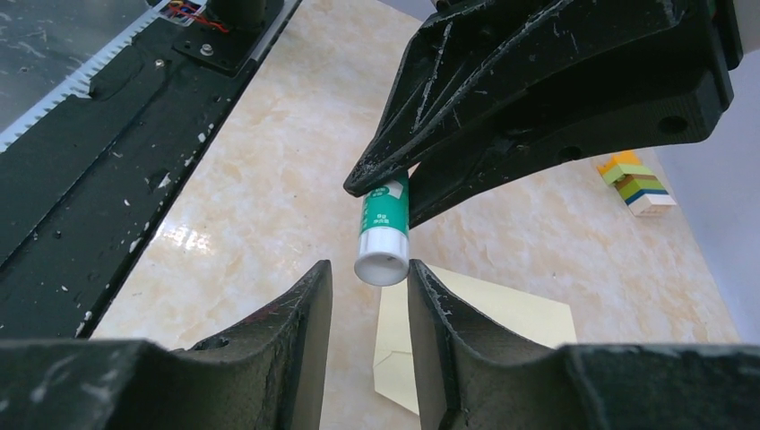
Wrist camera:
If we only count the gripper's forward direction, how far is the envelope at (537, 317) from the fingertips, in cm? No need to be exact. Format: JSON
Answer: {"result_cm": 10}
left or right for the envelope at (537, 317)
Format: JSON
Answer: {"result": "right"}
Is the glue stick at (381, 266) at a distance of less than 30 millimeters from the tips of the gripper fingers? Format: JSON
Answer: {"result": true}
